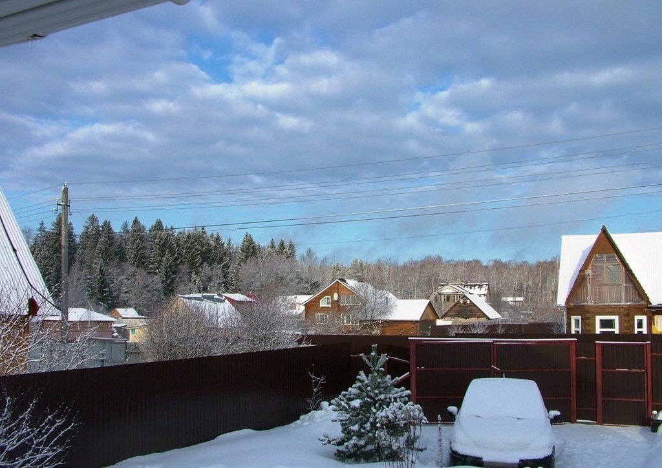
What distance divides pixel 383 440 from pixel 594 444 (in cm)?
539

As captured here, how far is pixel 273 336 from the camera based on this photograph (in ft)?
67.3

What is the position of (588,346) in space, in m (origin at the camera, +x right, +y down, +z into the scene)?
(6.69, 2.93, 15.84)

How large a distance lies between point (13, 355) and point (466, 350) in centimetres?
1065

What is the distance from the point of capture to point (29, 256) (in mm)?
18547

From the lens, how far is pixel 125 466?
913cm

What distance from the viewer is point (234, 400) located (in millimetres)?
12555

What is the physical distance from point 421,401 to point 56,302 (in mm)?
11424

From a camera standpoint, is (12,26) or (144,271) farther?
(144,271)

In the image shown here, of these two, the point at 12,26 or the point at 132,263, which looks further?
the point at 132,263

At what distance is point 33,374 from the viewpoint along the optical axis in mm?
7988

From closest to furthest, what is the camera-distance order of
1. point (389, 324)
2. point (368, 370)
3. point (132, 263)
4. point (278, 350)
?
point (278, 350), point (368, 370), point (389, 324), point (132, 263)

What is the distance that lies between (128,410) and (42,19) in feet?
28.2

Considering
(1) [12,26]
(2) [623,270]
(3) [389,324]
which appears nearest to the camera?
(1) [12,26]

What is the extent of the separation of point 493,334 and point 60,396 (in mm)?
23256

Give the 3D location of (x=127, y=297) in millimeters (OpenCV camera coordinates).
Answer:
(-25444, 7969, 76375)

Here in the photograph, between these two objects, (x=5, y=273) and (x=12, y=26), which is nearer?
(x=12, y=26)

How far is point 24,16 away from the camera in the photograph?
2.20 metres

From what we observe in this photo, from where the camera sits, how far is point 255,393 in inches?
523

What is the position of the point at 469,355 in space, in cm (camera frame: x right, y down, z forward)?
(360, 318, 1591)

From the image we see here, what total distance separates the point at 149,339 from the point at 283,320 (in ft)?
15.1

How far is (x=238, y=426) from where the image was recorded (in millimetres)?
12664

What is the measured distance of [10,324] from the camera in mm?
10477
